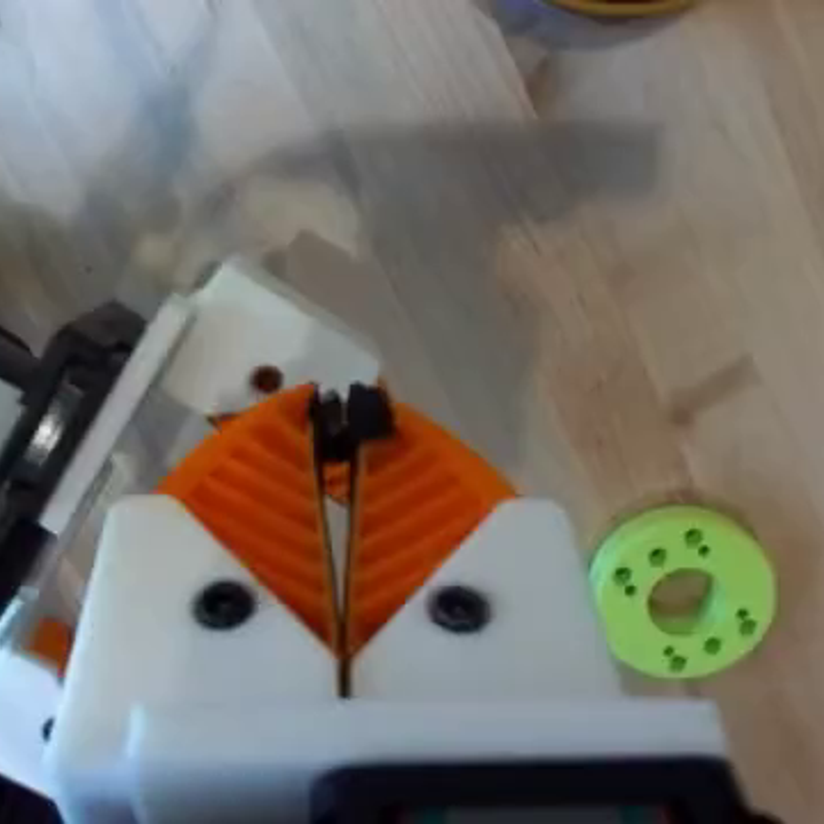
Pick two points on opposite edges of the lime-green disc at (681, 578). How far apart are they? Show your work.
Physical size: about 8.8 cm
Opposite edges: (660, 509), (710, 673)
Apparent size = sqrt((710 - 660)^2 + (673 - 509)^2) = 171 px
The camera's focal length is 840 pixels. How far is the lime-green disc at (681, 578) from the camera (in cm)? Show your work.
Distance from the camera = focal length * physical size / apparent size = 840 * 8.8 / 171 = 43.2 cm
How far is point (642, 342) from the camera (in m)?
0.410
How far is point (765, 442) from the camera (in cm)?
41.9
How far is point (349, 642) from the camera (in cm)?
13.0
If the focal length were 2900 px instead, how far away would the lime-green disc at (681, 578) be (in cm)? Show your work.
Distance from the camera = focal length * physical size / apparent size = 2900 * 8.8 / 171 = 149.2 cm
